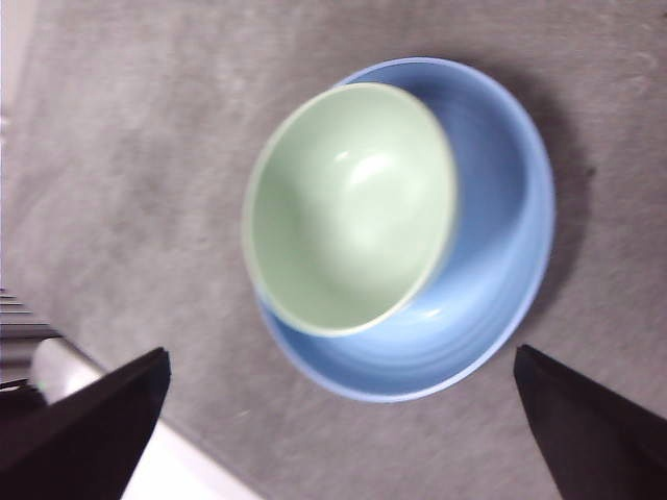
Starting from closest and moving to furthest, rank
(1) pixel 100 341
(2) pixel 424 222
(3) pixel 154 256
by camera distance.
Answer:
(2) pixel 424 222
(3) pixel 154 256
(1) pixel 100 341

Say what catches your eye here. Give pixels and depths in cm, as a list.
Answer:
- bowl (349, 208): 31.3 cm
- plate (500, 261): 25.9 cm

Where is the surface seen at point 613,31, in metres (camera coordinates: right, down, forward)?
(0.139, -0.111, 0.242)

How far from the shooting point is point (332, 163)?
0.301m

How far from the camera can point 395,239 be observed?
0.951 feet

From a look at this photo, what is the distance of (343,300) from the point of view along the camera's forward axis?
0.278m

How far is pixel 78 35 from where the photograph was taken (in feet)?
1.915

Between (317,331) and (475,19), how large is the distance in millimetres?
210

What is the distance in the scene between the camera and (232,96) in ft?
1.326

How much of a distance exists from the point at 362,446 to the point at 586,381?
0.728ft

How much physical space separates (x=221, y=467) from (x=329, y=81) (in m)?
0.302

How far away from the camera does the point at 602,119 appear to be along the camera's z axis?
240 millimetres

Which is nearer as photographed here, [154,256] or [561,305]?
[561,305]

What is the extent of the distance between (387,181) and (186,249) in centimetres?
20.7

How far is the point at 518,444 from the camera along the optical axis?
24.4 cm

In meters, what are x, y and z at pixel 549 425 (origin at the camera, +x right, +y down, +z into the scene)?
(0.046, 0.039, 0.105)

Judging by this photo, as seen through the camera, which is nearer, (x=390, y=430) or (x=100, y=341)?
(x=390, y=430)

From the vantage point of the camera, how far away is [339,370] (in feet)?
0.942
